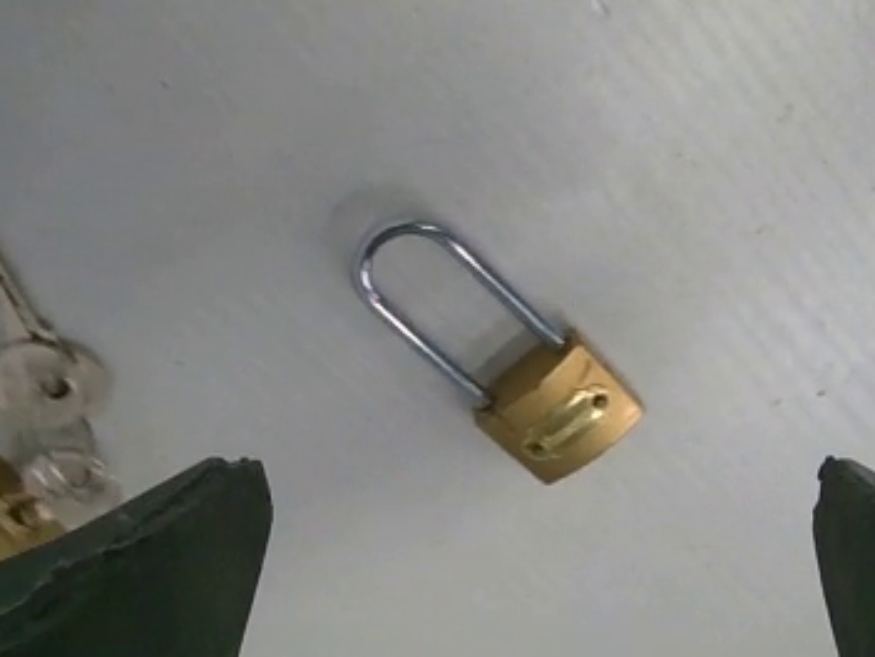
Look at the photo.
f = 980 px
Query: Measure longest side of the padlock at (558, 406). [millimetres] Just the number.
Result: 70
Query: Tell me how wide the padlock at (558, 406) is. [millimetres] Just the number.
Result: 24
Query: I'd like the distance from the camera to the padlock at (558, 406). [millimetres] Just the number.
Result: 215
